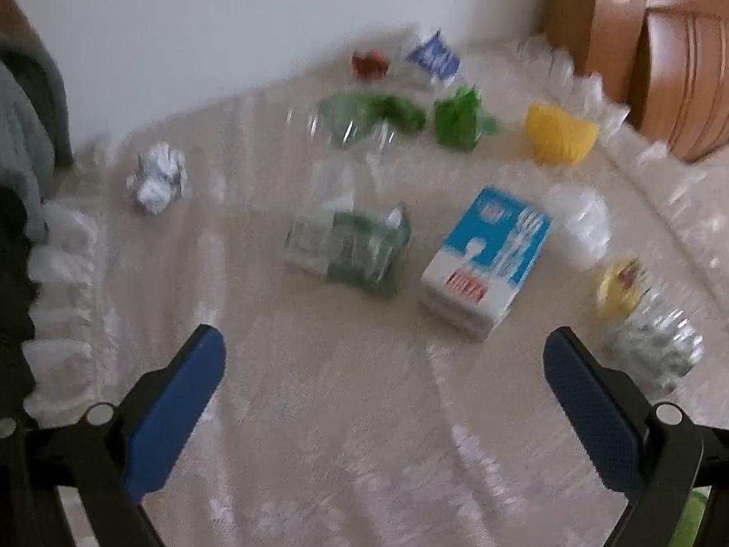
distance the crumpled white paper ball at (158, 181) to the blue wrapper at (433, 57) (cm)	33.9
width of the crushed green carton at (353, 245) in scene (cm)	6.0
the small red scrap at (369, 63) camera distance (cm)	45.2
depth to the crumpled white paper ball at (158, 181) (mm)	336
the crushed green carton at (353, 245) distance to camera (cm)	29.9
